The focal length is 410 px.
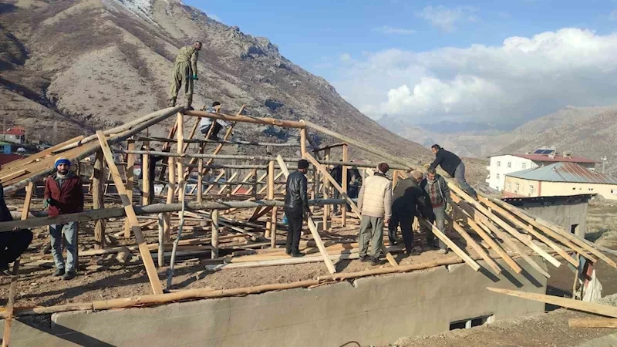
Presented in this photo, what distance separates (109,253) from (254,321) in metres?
2.86

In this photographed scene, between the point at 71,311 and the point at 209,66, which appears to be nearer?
the point at 71,311

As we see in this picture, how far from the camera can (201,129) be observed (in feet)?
31.6

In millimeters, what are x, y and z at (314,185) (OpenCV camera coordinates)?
(166, 343, 11734)

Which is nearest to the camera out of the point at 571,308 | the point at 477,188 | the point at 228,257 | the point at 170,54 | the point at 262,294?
the point at 262,294

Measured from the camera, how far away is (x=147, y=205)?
6543 mm

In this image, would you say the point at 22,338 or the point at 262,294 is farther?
the point at 262,294

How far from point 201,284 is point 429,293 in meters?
4.29

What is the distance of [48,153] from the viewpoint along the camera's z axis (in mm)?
7312

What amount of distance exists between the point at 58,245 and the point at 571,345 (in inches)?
337

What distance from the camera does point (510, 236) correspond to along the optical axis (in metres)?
10.4

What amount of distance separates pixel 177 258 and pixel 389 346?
4.03 m

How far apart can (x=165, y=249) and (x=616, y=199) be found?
43214 mm

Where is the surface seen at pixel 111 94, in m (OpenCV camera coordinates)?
(-23.86, -9.57, 49.47)

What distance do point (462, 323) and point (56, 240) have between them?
7.64m

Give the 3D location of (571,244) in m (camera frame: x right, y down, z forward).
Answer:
(6.07, 1.63, 9.44)

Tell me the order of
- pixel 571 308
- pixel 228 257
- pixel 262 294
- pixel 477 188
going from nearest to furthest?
pixel 262 294
pixel 228 257
pixel 571 308
pixel 477 188

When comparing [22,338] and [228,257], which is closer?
[22,338]

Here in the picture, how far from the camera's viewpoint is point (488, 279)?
336 inches

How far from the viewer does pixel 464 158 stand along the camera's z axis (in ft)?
225

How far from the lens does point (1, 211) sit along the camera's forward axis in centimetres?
512

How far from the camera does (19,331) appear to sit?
4738 mm

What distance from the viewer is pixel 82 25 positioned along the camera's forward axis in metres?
67.8
